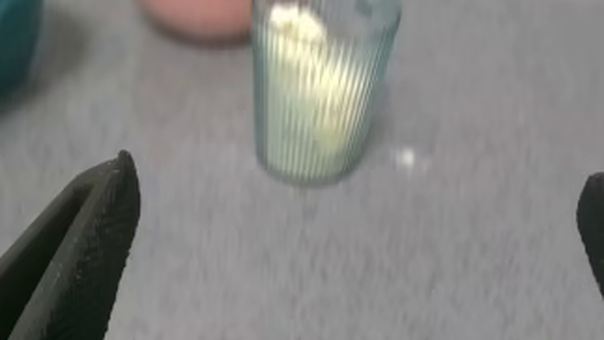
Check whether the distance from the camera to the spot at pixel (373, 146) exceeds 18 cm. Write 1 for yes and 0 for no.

1

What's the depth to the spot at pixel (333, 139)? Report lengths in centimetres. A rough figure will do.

About 37 cm.

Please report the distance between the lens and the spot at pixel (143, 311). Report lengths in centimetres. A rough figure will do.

About 31 cm.

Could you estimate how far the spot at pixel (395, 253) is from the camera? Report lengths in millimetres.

About 355 mm.

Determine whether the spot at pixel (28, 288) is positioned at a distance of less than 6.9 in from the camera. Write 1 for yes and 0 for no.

1

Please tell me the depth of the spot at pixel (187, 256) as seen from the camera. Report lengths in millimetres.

About 341 mm.

